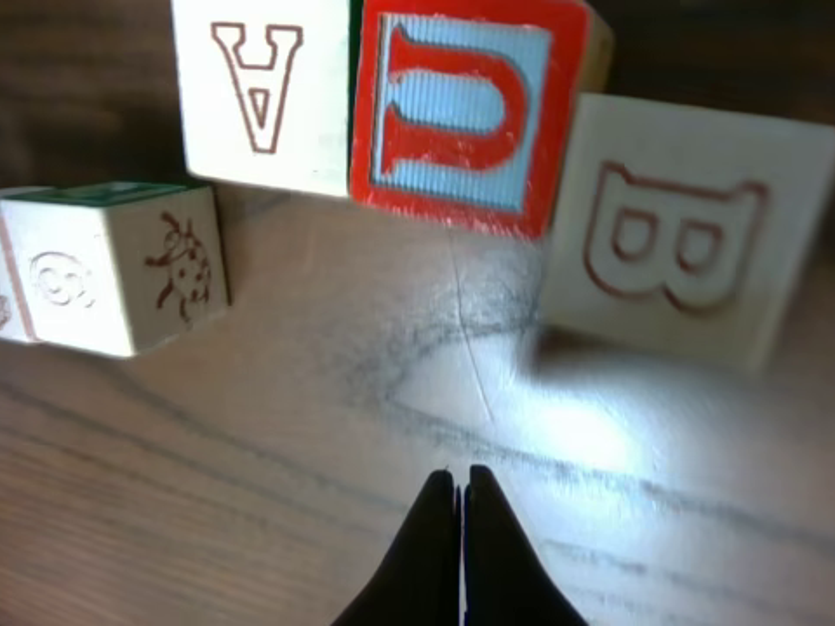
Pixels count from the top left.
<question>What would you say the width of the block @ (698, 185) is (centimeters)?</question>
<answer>Close to 2.9 cm.</answer>
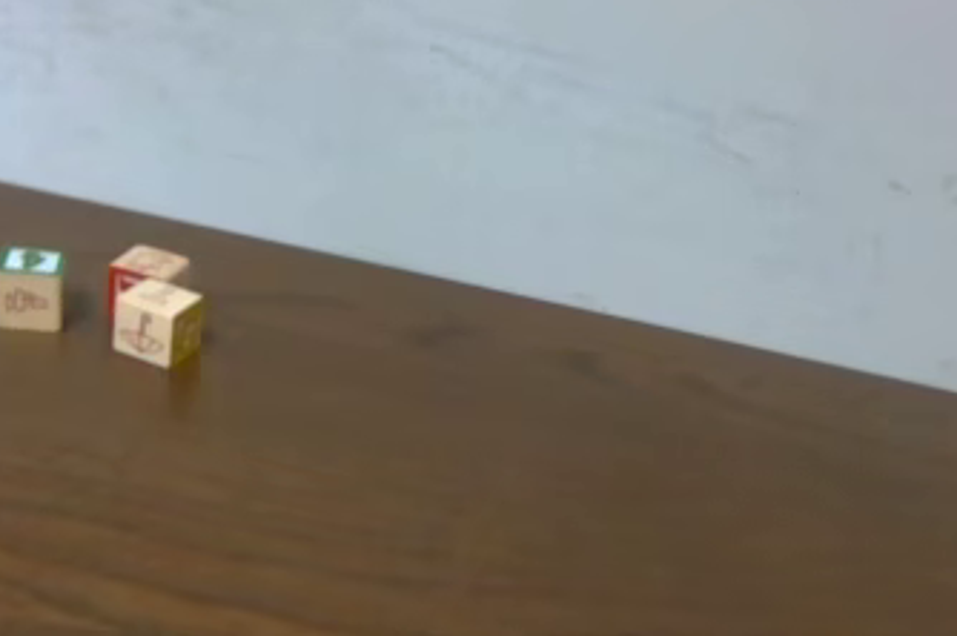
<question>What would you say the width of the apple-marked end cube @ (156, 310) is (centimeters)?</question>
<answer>Close to 3.9 cm.</answer>
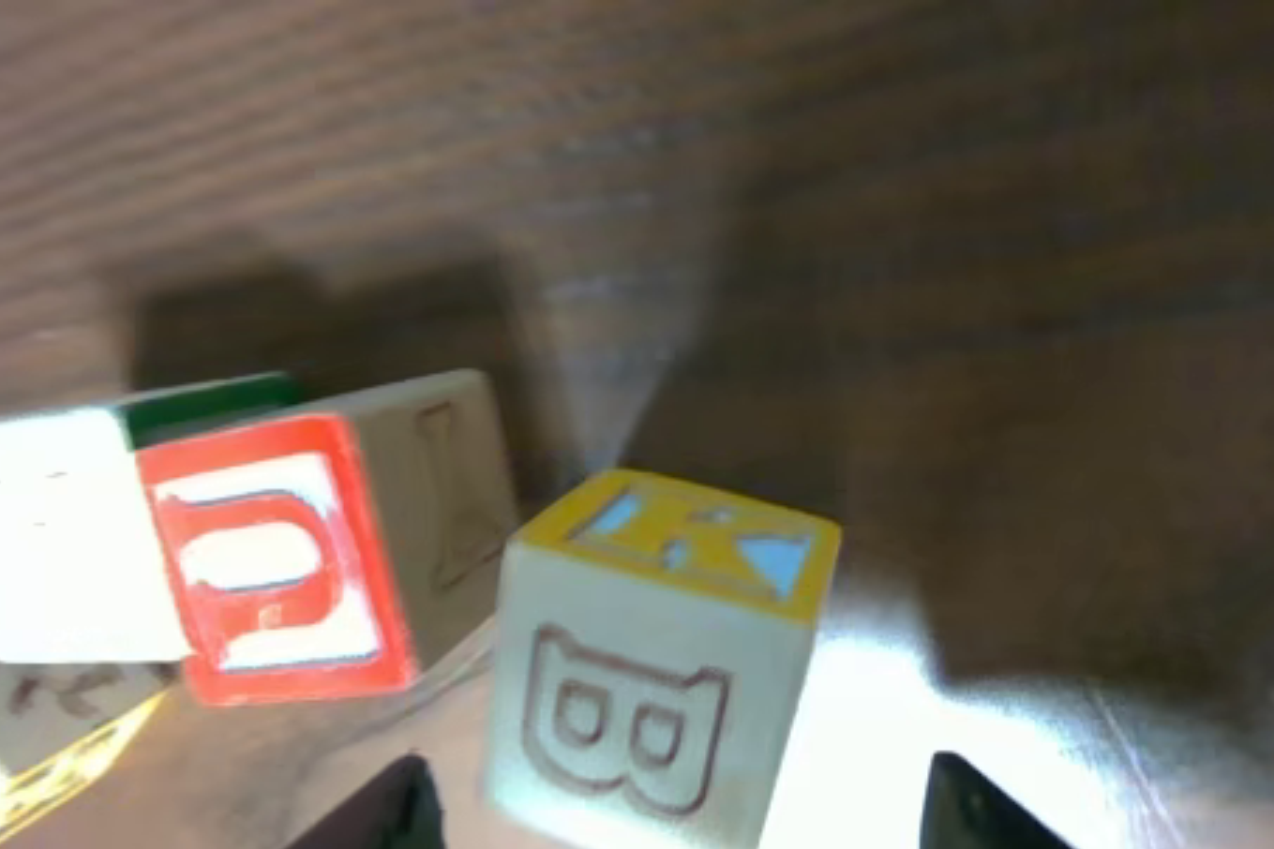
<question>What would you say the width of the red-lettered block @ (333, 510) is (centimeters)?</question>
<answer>Close to 3.9 cm.</answer>
